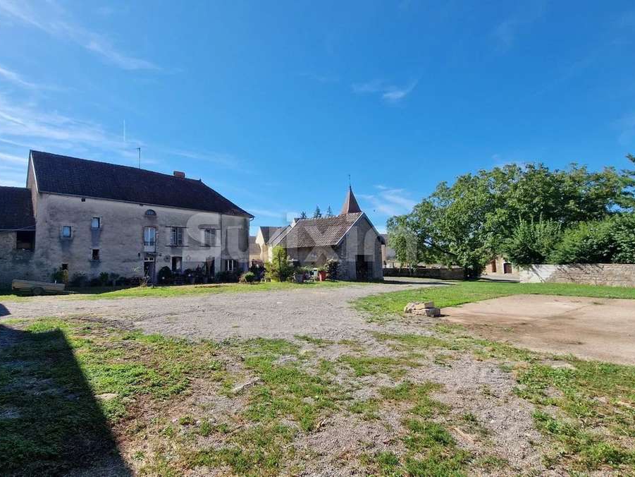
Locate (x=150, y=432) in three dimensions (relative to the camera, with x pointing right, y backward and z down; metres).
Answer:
(-1.40, -2.75, 1.61)

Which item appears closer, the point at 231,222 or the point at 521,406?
the point at 521,406

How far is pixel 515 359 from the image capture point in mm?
5077

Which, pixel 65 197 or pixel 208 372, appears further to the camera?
pixel 65 197

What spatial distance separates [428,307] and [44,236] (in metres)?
22.7

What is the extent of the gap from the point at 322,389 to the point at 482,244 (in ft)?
105

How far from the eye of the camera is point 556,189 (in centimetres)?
2956

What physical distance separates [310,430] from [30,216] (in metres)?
25.3

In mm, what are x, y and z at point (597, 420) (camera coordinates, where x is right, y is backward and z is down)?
(2459, -3135, 1608)

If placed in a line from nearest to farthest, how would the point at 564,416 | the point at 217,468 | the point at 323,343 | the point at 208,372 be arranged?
1. the point at 217,468
2. the point at 564,416
3. the point at 208,372
4. the point at 323,343

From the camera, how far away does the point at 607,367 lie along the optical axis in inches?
183

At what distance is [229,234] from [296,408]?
27.9 meters

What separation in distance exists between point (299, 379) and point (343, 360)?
39.3 inches

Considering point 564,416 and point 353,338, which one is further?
point 353,338

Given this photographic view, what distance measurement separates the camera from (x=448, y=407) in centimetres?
338

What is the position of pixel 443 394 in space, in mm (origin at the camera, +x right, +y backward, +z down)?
(1337, -3717, 1667)

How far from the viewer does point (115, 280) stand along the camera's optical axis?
22.3m

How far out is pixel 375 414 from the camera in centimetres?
319

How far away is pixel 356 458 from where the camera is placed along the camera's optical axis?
8.21ft

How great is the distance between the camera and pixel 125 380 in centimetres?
377

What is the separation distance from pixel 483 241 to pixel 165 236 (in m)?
27.6

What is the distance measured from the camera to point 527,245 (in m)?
22.6

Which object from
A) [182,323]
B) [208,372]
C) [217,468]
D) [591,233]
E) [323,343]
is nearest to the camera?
[217,468]
